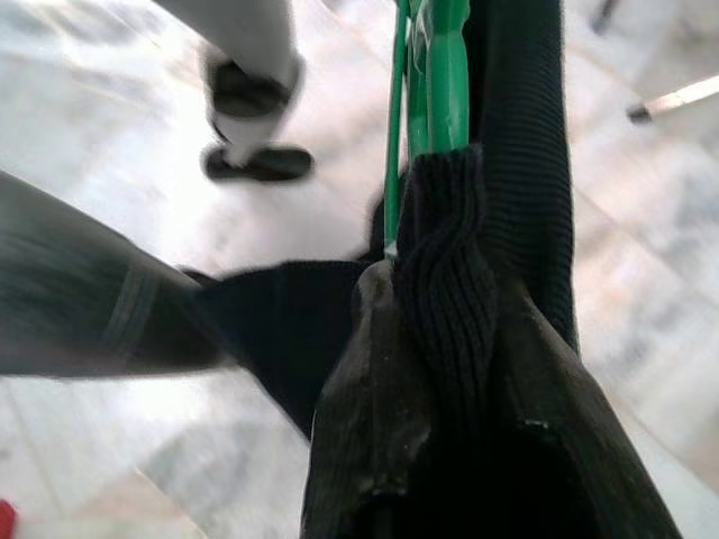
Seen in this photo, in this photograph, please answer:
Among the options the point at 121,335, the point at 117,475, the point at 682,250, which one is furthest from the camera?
the point at 682,250

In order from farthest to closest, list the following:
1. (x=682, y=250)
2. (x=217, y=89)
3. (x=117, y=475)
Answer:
(x=682, y=250)
(x=117, y=475)
(x=217, y=89)

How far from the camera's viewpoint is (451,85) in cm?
7.9

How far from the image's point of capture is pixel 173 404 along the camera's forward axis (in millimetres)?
750

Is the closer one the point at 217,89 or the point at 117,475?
the point at 217,89

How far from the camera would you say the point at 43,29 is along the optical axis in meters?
0.843

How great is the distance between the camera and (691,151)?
0.939 meters

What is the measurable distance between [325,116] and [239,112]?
40.8cm

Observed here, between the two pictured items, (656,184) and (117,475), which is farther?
(656,184)

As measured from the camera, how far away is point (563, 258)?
0.092 m

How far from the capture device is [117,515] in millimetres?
710

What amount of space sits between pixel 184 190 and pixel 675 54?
1.050 meters

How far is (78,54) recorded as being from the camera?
0.839m

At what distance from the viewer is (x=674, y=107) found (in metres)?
0.950

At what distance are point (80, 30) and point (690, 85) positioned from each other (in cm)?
123.4

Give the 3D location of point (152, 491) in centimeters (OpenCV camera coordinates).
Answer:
(-33.4, 36.7, 72.2)

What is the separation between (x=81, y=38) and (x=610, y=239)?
1082 millimetres

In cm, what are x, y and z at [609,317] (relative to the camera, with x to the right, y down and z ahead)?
(47.4, 10.4, 86.0)

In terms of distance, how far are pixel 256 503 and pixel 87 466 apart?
0.277 meters

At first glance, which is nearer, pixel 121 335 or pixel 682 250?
pixel 121 335

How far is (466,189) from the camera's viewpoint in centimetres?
6.4

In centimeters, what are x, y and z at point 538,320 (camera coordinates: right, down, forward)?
(2.5, 0.8, 6.5)
